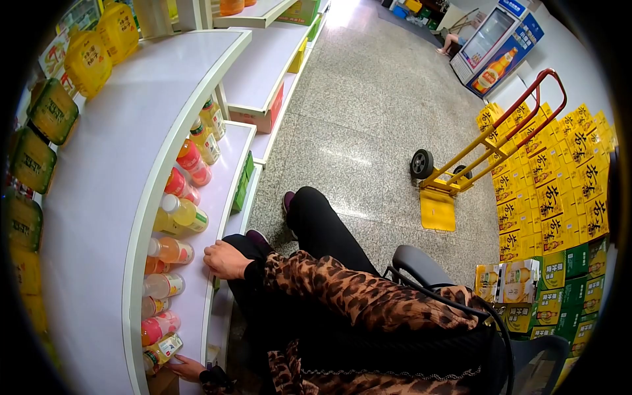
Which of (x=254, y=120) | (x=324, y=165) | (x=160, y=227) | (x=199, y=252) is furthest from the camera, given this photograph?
(x=324, y=165)

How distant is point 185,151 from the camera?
39.3 centimetres

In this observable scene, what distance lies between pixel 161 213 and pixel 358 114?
1311 millimetres

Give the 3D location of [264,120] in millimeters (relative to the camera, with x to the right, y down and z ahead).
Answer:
(-265, -390, 960)

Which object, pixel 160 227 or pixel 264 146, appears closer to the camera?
pixel 160 227

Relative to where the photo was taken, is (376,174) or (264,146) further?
(376,174)

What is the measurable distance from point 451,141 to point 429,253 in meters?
1.076

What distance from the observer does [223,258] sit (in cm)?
41.6

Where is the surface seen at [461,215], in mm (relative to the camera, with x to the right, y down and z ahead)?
(1132, 146, 1286)

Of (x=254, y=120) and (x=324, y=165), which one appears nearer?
(x=254, y=120)

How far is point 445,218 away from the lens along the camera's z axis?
122.2cm

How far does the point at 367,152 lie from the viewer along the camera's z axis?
122.9cm

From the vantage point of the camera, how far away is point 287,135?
114.5cm

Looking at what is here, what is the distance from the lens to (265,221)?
974 mm

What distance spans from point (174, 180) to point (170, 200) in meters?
0.065

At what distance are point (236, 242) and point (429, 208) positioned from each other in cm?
119.5

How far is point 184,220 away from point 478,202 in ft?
6.590

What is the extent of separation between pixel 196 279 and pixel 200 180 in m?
0.282

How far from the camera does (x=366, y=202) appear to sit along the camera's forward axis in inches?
43.93

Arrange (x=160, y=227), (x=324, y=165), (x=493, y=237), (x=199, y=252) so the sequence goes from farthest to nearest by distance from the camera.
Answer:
(x=493, y=237)
(x=324, y=165)
(x=199, y=252)
(x=160, y=227)

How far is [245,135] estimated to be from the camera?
622 mm

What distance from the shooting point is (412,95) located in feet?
5.174

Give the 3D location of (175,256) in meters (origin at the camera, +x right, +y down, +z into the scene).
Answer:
(-0.327, 0.138, 0.369)
